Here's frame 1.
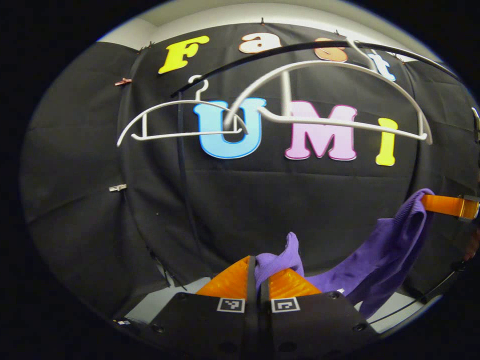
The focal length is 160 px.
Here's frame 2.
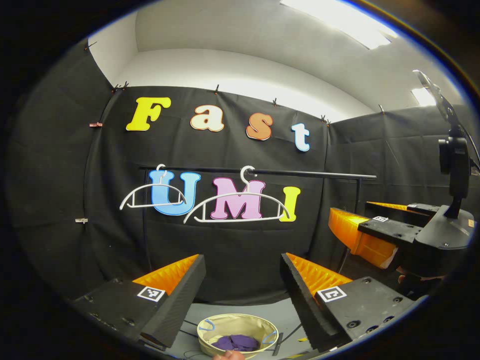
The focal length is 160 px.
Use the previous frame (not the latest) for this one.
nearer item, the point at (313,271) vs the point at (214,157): point at (214,157)
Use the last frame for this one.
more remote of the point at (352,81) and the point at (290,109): point at (352,81)
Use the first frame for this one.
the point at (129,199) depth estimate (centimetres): 78.1
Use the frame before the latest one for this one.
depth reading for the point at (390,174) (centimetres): 59.7
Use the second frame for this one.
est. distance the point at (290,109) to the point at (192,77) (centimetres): 89.7
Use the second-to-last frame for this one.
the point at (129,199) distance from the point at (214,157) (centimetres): 59.5
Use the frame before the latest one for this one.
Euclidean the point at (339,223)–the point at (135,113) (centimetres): 133.2
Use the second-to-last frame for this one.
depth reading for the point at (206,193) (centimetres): 76.0
